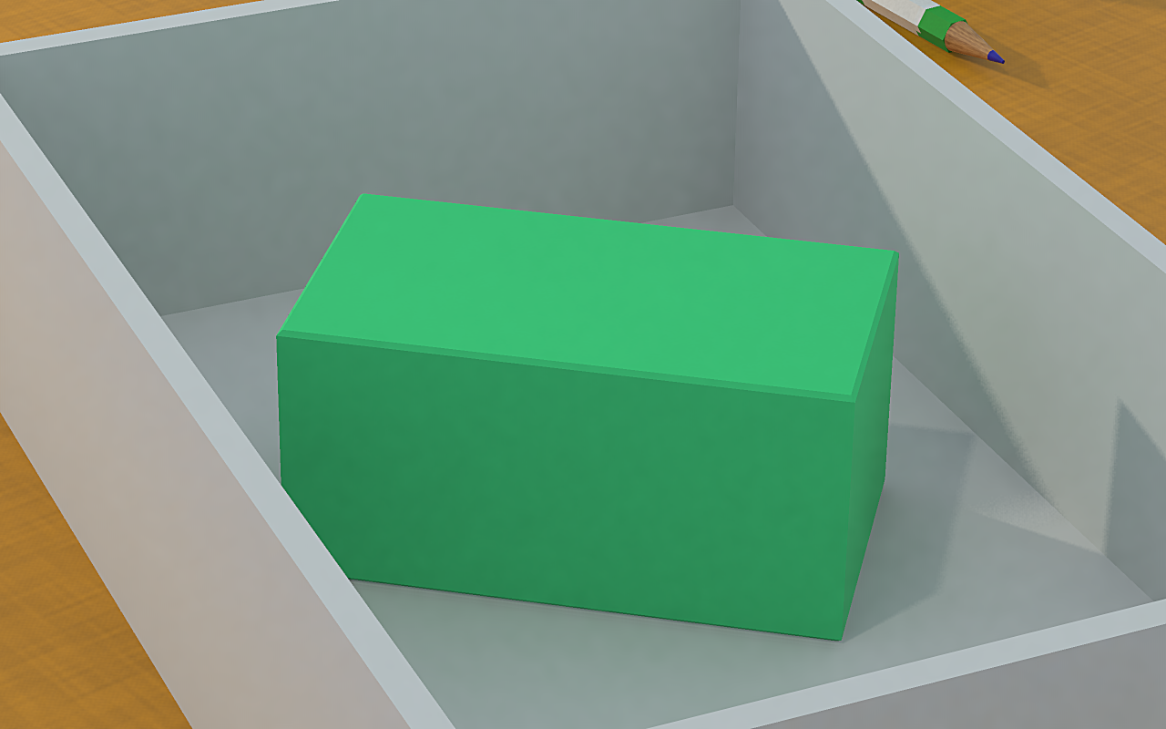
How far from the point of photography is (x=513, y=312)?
2.372 ft

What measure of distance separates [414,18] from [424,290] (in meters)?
0.119

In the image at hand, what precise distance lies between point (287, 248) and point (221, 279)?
0.017 metres

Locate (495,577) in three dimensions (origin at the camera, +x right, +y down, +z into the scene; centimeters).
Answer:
(-1.8, 4.3, 73.2)

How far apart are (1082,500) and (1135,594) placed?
2.7cm

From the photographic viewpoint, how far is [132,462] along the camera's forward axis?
703 millimetres

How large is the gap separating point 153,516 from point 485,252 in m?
0.096

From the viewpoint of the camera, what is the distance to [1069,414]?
75.5 centimetres

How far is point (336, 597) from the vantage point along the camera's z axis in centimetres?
60.3

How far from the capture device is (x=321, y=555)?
61.4 centimetres

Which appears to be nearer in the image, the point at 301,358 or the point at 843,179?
the point at 301,358

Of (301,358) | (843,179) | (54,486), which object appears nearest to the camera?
(301,358)

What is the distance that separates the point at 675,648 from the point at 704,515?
2.8 centimetres

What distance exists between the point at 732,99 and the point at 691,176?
21 mm

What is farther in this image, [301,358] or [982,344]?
[982,344]

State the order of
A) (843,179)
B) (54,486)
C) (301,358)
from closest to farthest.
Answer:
1. (301,358)
2. (54,486)
3. (843,179)

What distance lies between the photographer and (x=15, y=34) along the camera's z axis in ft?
3.225

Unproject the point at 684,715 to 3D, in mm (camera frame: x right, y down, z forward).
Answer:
(20, 68, 700)

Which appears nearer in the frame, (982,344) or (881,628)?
(881,628)

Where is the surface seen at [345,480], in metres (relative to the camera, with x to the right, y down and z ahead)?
(-0.048, 0.023, 0.728)

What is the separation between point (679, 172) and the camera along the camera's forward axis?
2.889 feet

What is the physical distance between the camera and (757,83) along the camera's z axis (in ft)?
2.838

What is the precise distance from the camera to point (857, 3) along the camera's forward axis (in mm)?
822
